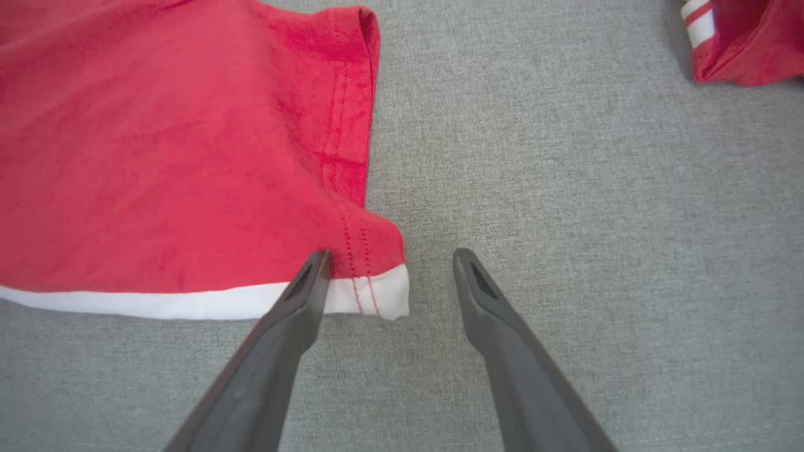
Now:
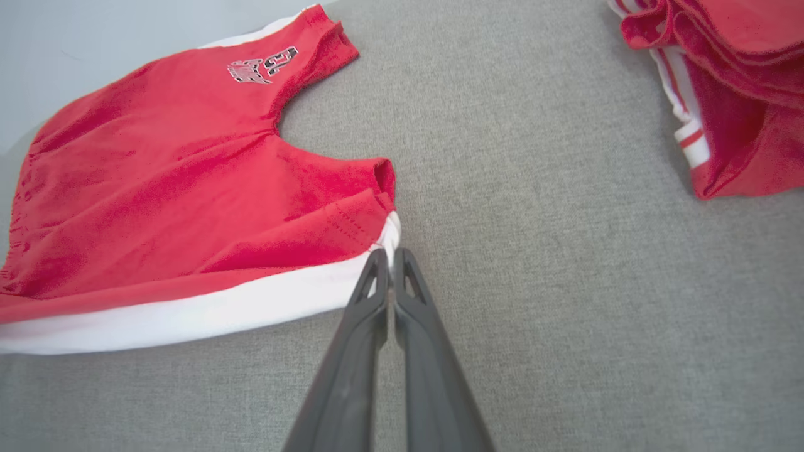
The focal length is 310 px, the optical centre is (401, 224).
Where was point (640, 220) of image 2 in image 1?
[639, 99]
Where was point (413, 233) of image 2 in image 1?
[397, 99]
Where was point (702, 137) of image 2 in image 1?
[709, 11]
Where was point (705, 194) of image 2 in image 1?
[703, 76]
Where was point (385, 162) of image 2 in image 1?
[370, 15]
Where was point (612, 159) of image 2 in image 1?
[614, 39]
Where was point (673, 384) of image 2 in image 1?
[660, 257]
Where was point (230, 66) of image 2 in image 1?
out of view
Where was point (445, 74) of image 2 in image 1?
out of view
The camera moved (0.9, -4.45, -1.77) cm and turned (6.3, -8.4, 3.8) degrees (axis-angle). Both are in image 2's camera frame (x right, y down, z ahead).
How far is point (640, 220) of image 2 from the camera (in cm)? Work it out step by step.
In image 1: (639, 99)
Lens distortion: small
With the camera's turn undone = (639, 99) rotated by (-6.3, 8.4, -3.8) degrees = (699, 105)
Parallax in y = 105 - 220 = -115 px
Pixels from centre = 105 - 224 = -119 px
Depth = (focal length * move down - pixels from centre * move ahead) / parallax = (310 * (-4.45) - (-119) * (-1.77)) / (-115) = (-1379.5 - 210.63) / (-115) = -1590.13 / (-115) = 13.8 cm
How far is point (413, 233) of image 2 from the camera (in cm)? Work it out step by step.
In image 1: (397, 99)
Lens distortion: small
With the camera's turn undone = (397, 99) rotated by (-6.3, 8.4, -3.8) degrees = (435, 135)
Parallax in y = 135 - 233 = -98 px
Pixels from centre = 135 - 224 = -89 px
Depth = (focal length * move down - pixels from centre * move ahead) / parallax = (310 * (-4.45) - (-89) * (-1.77)) / (-98) = (-1379.5 - 157.53) / (-98) = -1537.03 / (-98) = 15.7 cm
